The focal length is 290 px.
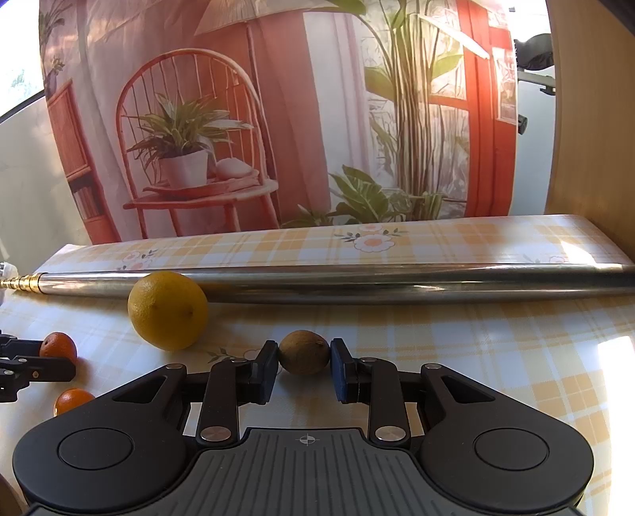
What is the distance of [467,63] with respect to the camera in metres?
0.362

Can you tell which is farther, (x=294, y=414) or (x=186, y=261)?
(x=186, y=261)

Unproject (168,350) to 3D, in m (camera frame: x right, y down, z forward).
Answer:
(-0.092, 0.050, 0.183)

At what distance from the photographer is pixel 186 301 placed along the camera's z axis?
0.579 feet

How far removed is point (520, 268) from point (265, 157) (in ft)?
1.745

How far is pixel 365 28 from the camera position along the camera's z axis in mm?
375

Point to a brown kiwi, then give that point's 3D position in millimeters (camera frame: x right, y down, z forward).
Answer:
(303, 350), at (0, 34, 135)

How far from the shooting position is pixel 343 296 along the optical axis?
0.648 feet

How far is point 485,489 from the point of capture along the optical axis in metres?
0.036

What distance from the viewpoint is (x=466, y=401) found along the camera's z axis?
7.1 cm

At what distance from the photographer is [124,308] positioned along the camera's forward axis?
24.4 cm

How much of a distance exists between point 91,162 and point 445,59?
91.2 centimetres

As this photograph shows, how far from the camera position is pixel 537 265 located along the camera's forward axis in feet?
0.545

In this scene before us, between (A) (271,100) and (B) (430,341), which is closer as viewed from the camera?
(B) (430,341)

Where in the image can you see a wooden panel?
(594, 119)

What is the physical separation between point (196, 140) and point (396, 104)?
0.424 m

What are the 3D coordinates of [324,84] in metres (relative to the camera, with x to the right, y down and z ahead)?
(0.037, -0.354, 0.462)

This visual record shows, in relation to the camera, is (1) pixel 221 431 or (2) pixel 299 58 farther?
(2) pixel 299 58

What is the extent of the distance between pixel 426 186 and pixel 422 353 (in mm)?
456
